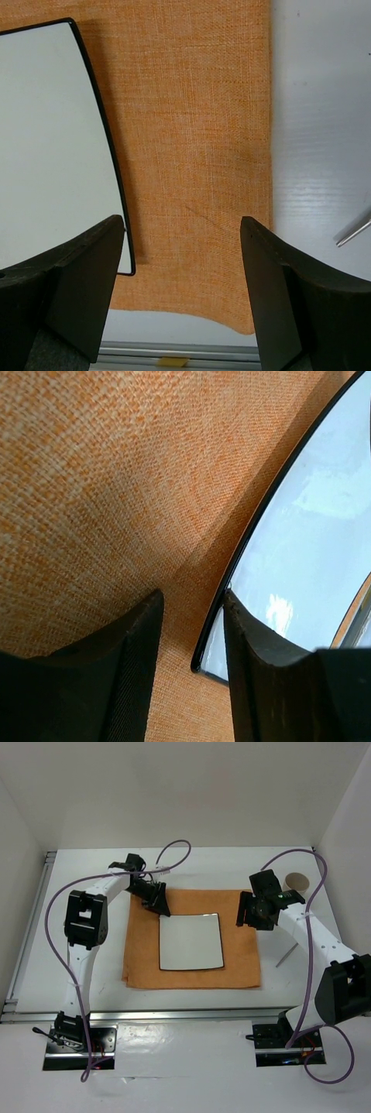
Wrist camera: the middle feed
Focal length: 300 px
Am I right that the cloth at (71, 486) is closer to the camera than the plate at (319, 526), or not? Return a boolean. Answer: true
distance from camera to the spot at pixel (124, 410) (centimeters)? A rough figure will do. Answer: It's 11 cm away.
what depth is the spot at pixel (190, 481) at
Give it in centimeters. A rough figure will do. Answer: 14 cm.
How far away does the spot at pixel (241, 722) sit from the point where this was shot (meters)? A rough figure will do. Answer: Somewhere near 0.08 m.
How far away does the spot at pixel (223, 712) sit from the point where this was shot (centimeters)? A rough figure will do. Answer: The depth is 22 cm.
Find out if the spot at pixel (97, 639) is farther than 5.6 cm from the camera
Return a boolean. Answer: true
